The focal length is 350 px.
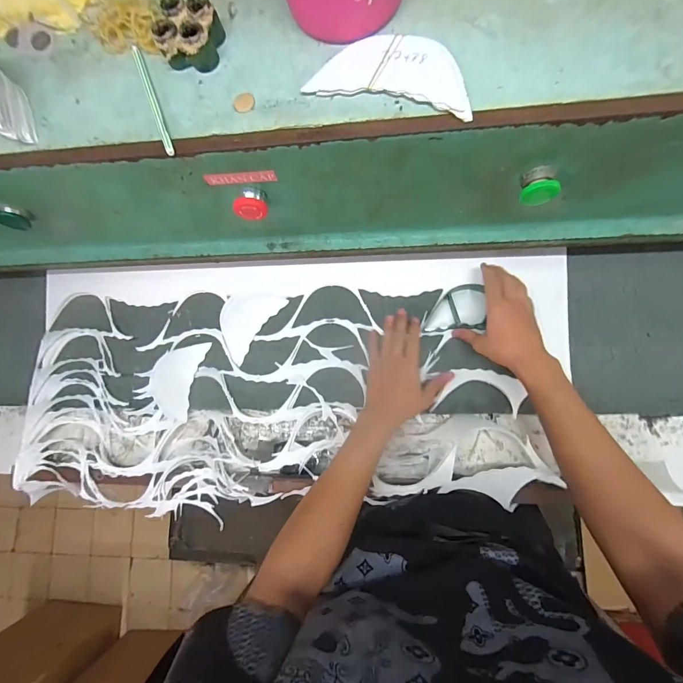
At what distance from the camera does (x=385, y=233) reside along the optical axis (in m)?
0.508

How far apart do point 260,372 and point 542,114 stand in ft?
1.641

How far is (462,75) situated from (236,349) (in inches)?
19.02

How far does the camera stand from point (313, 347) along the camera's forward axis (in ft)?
1.944

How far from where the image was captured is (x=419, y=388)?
1.714ft

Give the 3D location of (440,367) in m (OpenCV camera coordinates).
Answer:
(0.159, 0.042, 0.558)

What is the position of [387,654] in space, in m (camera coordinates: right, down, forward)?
(0.033, 0.228, 0.253)

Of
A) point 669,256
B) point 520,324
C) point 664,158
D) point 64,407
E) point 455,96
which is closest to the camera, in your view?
point 455,96

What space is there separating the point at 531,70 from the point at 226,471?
64.9cm

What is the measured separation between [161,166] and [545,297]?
593 mm

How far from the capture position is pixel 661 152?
1.133 feet

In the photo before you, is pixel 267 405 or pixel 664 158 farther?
pixel 267 405

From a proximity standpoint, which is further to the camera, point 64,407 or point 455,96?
point 64,407

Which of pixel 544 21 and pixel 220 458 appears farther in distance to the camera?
pixel 220 458

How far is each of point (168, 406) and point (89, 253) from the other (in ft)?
0.922

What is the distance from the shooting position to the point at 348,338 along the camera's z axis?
1.914ft

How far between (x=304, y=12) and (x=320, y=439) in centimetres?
54.7

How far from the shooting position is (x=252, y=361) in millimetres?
603

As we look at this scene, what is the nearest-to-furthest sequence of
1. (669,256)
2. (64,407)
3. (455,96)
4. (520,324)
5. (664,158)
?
(455,96), (664,158), (520,324), (669,256), (64,407)

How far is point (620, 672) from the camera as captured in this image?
223 millimetres

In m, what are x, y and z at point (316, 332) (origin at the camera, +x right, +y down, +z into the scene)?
(-0.043, -0.016, 0.595)

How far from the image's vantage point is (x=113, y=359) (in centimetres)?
62.6

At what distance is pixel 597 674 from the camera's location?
0.224 meters
